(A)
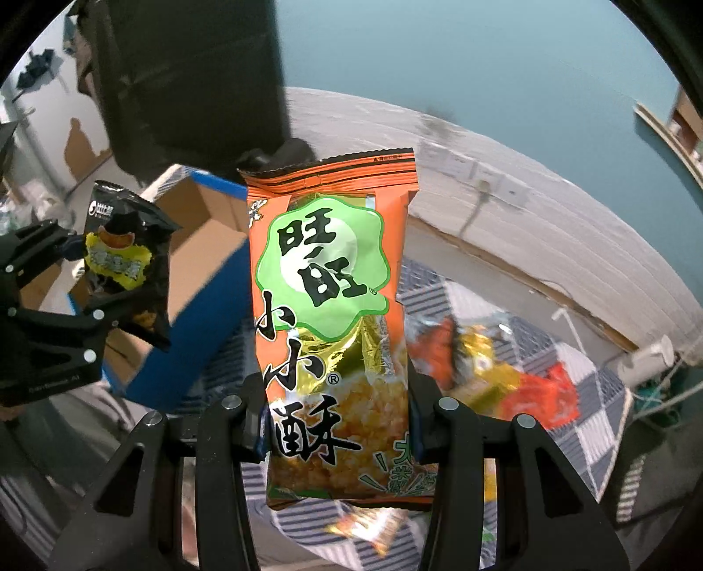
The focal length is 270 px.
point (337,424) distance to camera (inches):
3
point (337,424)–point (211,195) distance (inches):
18
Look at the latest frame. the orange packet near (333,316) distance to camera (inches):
3
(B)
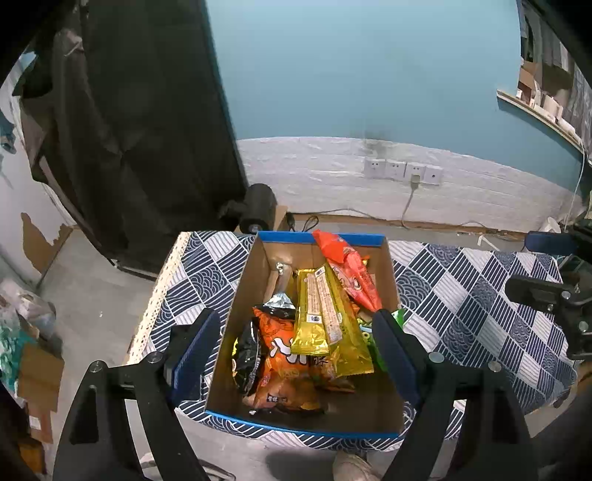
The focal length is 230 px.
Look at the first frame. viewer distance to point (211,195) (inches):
17
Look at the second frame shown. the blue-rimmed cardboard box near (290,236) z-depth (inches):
16
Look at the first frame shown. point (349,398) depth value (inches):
3
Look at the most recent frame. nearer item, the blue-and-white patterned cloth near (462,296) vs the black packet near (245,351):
black packet
